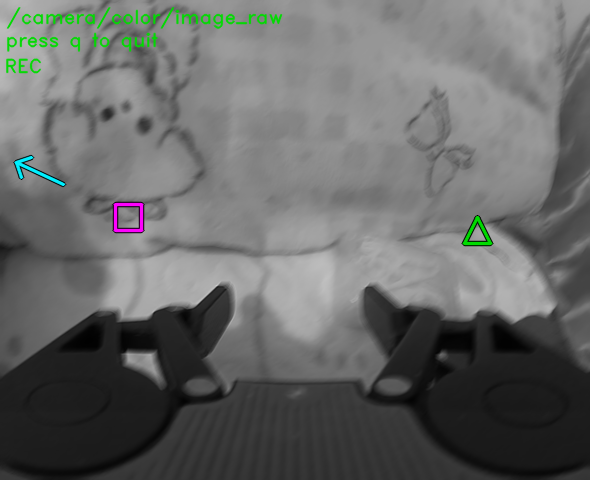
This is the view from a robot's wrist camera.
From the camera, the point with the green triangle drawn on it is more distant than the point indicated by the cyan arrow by 7.0 inches.
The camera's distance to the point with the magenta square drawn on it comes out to 6.6 inches.
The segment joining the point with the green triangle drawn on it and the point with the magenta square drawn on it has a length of 12.3 inches.
